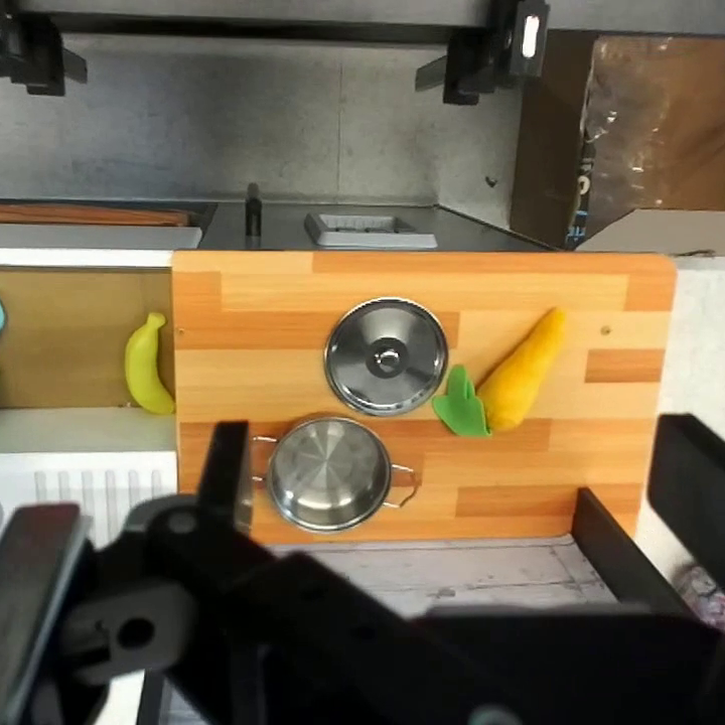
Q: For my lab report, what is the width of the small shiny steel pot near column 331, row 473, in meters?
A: 0.101 meters
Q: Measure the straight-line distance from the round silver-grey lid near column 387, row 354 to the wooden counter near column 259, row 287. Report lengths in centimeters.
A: 11.3 centimeters
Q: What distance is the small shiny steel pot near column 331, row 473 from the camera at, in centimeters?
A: 60.7 centimeters
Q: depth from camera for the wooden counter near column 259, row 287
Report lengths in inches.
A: 22.1 inches
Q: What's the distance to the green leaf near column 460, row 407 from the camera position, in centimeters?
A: 59.1 centimeters
